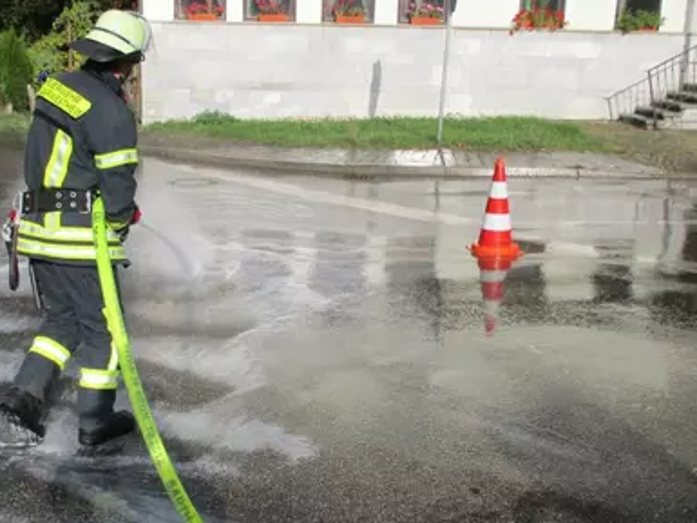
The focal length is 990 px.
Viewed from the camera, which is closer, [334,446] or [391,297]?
[334,446]

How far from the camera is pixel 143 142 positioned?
18.5 metres

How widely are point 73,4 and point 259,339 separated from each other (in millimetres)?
24561

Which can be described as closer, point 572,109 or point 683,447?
point 683,447

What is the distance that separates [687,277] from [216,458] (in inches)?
219

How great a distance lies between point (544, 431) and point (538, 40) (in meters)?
17.7

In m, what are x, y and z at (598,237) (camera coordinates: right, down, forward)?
(2.58, -0.23, 10.59)

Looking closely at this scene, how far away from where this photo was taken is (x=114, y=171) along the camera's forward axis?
4323 millimetres

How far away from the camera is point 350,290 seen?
7.88m

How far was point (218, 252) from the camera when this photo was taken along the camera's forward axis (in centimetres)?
912

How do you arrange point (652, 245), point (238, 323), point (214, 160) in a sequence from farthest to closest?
point (214, 160) → point (652, 245) → point (238, 323)

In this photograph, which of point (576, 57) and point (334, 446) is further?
point (576, 57)

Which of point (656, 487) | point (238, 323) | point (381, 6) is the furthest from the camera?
point (381, 6)

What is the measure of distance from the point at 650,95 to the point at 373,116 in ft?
19.4

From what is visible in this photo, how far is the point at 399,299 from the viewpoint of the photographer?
7.64 metres

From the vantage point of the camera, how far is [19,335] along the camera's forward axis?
632cm

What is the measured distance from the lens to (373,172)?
15844 millimetres

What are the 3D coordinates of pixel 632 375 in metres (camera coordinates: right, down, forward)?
(1.69, 0.68, 6.05)

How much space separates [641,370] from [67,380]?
3432 millimetres

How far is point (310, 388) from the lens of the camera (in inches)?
220

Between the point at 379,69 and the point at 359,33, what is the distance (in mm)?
855

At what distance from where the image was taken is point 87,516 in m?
3.90

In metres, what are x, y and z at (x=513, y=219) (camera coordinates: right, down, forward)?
(1.86, -0.46, 11.53)
